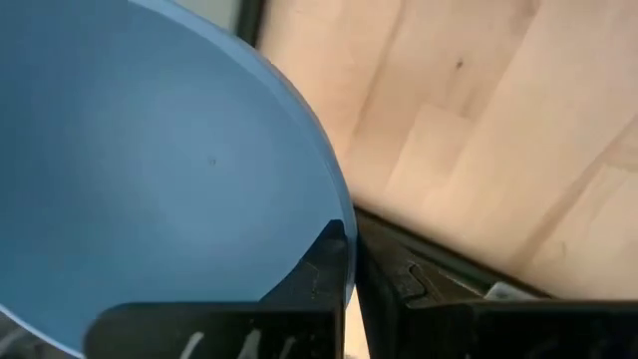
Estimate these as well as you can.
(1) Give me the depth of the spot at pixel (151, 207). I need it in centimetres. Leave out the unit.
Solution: 14.3
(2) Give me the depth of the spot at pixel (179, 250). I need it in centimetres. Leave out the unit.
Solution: 14.6
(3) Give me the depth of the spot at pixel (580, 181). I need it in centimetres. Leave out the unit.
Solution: 24.4
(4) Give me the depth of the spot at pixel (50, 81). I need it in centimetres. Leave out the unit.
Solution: 11.5
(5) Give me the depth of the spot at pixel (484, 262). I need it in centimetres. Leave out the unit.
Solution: 28.8
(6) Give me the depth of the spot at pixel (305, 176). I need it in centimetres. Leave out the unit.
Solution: 11.3
